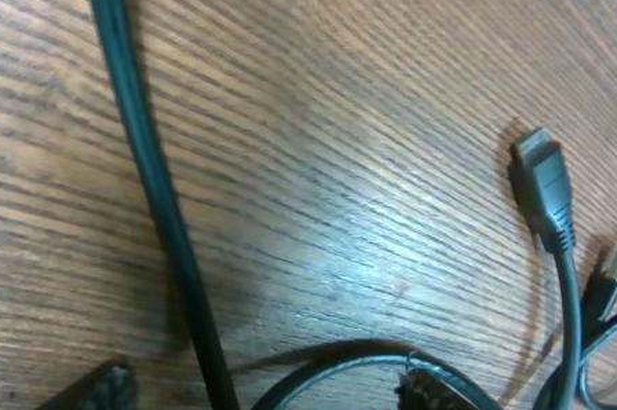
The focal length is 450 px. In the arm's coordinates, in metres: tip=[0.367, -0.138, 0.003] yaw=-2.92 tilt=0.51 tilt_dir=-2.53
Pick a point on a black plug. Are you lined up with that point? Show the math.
Black plug: pixel (539, 175)
Where the gripper would land: (233, 350)
Offset right in the picture ≈ 0.099 m
Offset up in the picture ≈ 0.038 m
Picture right, in the arm's axes = (cos(yaw), sin(yaw)) = (cos(-2.92), sin(-2.92)) = (-0.976, -0.220)
Picture up, in the arm's axes = (-sin(yaw), cos(yaw)) = (0.220, -0.976)
Move = offset right * picture right + offset up * picture up = 0.099 * (-0.976, -0.220) + 0.038 * (0.220, -0.976) = (-0.088, -0.059) m
Goal = tip + move = (0.367, -0.138) + (-0.088, -0.059) = (0.279, -0.197) m
Length of the move = sqrt((-0.088)^2 + (-0.059)^2) = 0.106 m
Lined up (within 0.02 m)? 0.106 >= 0.02, so no
